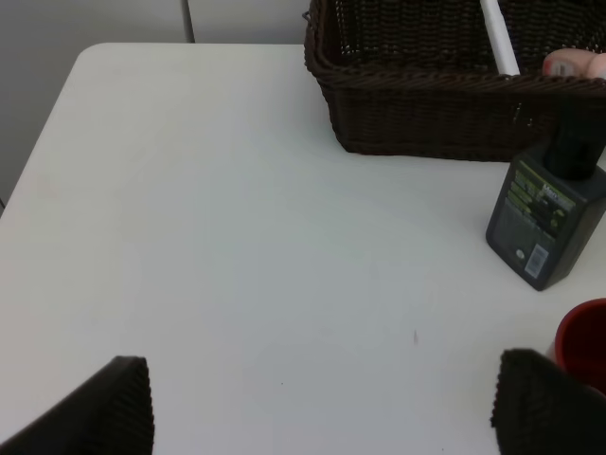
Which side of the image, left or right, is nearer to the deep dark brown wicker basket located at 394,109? right
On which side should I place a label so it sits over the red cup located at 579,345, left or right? right
